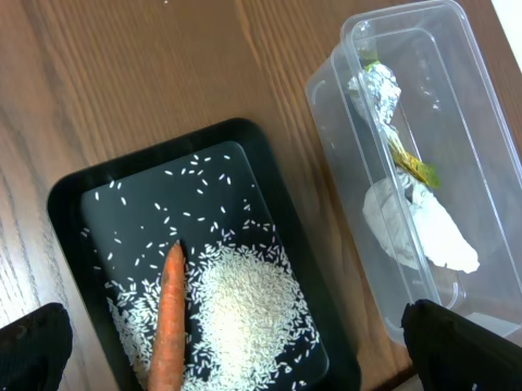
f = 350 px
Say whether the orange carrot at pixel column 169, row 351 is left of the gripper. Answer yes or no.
yes
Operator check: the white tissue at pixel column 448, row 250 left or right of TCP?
right
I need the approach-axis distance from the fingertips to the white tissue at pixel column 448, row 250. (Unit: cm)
22.3
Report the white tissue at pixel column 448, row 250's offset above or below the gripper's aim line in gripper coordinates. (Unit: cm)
down: 13.2
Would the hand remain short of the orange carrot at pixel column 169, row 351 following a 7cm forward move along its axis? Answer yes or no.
yes
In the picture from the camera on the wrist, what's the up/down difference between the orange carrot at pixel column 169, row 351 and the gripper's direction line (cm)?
down: 17.3
